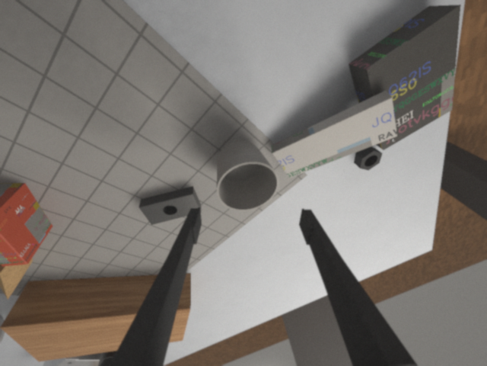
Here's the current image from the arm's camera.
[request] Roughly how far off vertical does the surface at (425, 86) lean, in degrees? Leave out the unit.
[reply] 90
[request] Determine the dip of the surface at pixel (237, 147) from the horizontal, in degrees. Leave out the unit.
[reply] 84
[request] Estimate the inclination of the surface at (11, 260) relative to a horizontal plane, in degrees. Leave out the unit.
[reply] 0
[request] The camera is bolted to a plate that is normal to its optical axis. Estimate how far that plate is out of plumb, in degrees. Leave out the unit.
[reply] 49
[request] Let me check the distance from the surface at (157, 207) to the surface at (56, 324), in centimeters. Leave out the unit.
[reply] 21.2
